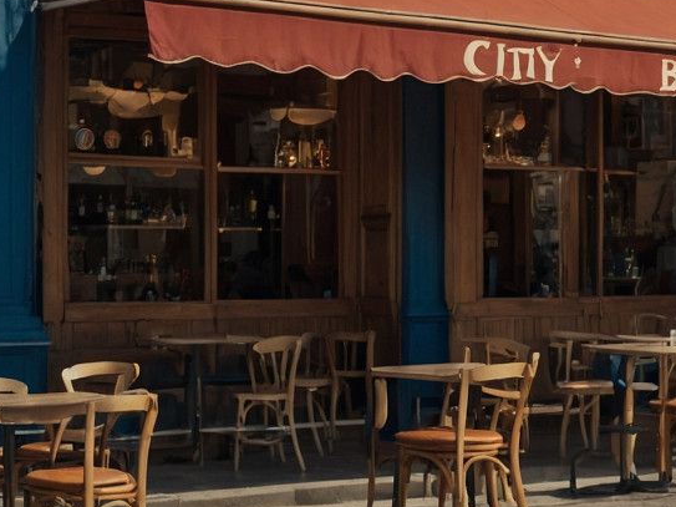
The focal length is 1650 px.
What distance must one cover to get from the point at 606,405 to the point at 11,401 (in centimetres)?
680

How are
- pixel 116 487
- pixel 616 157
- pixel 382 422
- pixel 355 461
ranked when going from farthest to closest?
pixel 616 157
pixel 355 461
pixel 382 422
pixel 116 487

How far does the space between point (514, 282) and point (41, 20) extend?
4339mm

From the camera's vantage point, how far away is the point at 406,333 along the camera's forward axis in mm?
11849

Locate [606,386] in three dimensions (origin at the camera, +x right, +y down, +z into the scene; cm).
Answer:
(175, 87, 1099)

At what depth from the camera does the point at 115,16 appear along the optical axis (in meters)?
11.1

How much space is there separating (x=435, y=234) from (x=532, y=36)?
2.29 metres

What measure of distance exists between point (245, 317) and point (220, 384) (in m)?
0.57

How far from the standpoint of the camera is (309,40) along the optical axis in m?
9.22

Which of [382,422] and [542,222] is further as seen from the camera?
[542,222]

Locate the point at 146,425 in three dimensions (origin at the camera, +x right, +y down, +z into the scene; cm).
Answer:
(-85, 76, 729)

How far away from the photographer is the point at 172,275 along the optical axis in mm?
11522

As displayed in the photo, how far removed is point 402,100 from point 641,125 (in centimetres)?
271

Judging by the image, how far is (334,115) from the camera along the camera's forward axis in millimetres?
12282

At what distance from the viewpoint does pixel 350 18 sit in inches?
369

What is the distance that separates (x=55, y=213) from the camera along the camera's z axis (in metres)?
10.8

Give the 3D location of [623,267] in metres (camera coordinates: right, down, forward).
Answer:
(2.29, 0.11, 13.57)

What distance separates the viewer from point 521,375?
330 inches

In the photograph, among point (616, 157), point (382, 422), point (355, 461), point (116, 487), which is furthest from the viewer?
point (616, 157)

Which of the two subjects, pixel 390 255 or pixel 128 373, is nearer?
pixel 128 373

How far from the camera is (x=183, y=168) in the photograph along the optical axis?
38.0ft

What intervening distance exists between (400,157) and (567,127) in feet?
6.22
